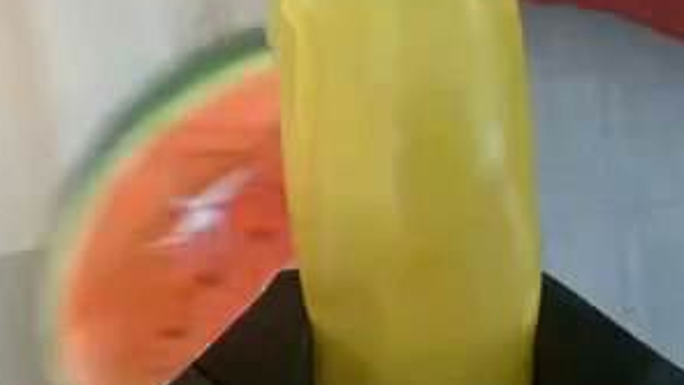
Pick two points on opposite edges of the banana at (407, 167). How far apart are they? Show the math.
True size ≈ 2.8 cm
Edges: (286, 175), (531, 159)
Size in pixels = √((531 − 286)² + (175 − 159)²) = 246 px
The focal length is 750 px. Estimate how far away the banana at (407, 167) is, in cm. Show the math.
Distance from the camera = focal length × true size / size in pixels = 750 × 2.8 / 246 = 8.5 cm
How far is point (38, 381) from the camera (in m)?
0.238
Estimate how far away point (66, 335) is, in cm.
20.1
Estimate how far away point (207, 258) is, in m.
0.211
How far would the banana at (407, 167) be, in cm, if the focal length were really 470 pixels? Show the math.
Distance from the camera = focal length × true size / size in pixels = 470 × 2.8 / 246 = 5.3 cm
